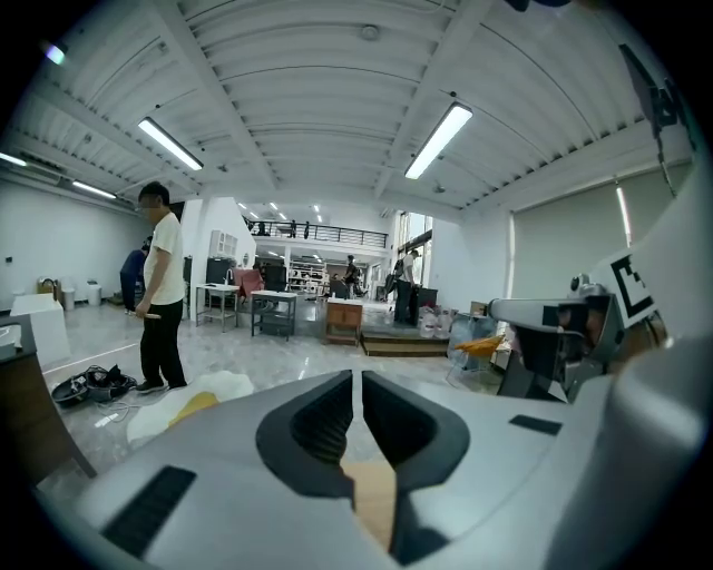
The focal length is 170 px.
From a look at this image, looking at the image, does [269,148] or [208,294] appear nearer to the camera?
[269,148]

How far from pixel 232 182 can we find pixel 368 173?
9.251 ft

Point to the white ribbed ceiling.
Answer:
(322, 101)

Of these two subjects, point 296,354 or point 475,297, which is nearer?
point 296,354

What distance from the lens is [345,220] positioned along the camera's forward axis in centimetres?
631.5

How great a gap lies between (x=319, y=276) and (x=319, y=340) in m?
4.157

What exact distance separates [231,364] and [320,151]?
3200 millimetres

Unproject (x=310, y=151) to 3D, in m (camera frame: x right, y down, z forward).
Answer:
(-0.674, -2.028, 2.116)

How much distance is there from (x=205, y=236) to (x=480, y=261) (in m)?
5.894

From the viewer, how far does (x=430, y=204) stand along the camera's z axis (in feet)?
10.864

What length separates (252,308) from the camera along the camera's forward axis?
8.900 feet

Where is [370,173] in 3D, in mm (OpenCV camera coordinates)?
(266, -1949, 2592)

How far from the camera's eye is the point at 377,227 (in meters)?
6.487

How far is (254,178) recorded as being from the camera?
273.7 cm

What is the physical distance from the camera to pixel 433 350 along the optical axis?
2828 mm

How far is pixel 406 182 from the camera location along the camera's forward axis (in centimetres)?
273.4

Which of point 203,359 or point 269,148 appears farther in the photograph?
point 269,148

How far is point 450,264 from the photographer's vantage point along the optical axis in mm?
3893
